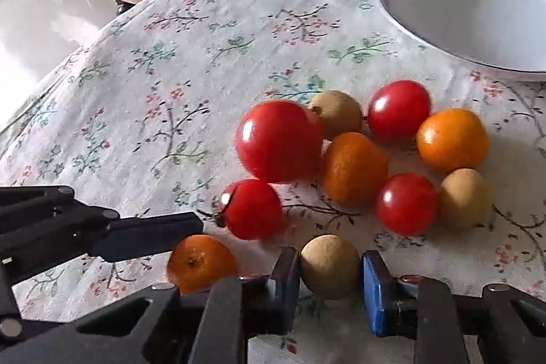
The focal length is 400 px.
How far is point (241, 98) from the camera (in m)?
0.25
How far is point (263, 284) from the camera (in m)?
0.10
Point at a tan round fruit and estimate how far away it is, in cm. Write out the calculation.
Position in the image: (331, 266)
Endpoints: (330, 234), (330, 300)
Apparent size = 300 − 234 = 66 px
True size ≈ 2.3 cm
Depth = focal length × true size / apparent size = 400 × 2.3 / 66 = 13.9 cm
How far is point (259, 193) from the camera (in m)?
0.18
